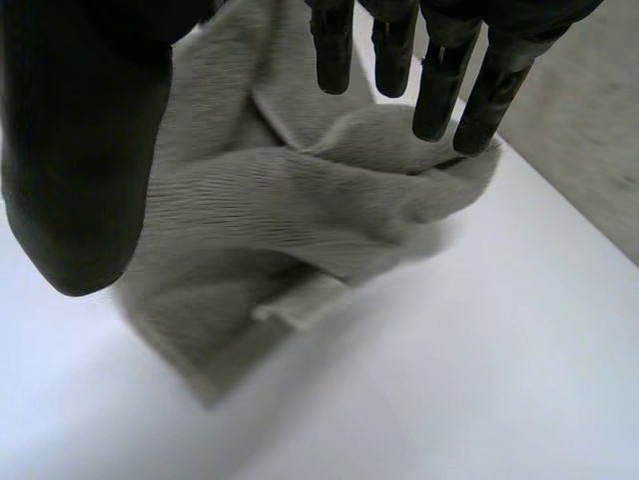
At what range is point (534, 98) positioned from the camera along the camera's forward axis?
629 mm

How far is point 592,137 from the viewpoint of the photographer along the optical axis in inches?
22.96

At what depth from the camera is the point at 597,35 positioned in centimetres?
55.4

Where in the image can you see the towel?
(271, 210)

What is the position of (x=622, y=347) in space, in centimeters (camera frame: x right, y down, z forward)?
(33.1, 11.9, 42.0)

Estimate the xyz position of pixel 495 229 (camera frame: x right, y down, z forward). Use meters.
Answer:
(0.211, -0.008, 0.461)

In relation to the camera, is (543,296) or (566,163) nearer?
(543,296)

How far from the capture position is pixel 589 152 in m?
0.59

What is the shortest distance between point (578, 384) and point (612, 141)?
0.40m

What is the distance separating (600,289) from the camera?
0.48m

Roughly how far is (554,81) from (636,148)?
152 millimetres

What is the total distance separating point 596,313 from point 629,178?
9.74 inches

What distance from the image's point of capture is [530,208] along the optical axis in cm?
54.7

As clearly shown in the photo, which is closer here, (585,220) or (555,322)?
(555,322)

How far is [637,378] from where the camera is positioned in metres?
0.40

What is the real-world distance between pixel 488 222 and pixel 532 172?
0.24 meters

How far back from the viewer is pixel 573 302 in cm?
43.5
